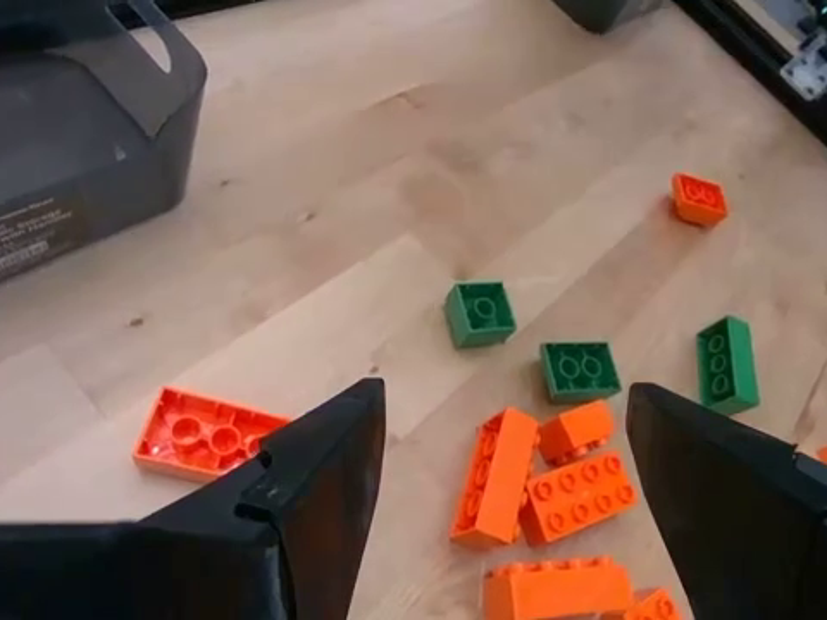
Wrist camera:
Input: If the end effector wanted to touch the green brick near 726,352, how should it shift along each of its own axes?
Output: Right: 176 mm, then down: 98 mm, then forward: 253 mm.
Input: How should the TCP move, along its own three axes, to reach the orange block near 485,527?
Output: Right: 4 mm, then down: 125 mm, then forward: 113 mm.
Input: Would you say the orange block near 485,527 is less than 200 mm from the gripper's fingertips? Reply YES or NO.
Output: YES.
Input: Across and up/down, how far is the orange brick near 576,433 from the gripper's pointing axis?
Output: Right: 55 mm, then down: 105 mm.
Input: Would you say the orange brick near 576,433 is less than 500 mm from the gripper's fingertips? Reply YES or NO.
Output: YES.
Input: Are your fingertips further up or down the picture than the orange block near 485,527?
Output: Up.
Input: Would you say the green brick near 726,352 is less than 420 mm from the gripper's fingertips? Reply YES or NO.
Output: YES.
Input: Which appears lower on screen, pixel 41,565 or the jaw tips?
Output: Pixel 41,565.
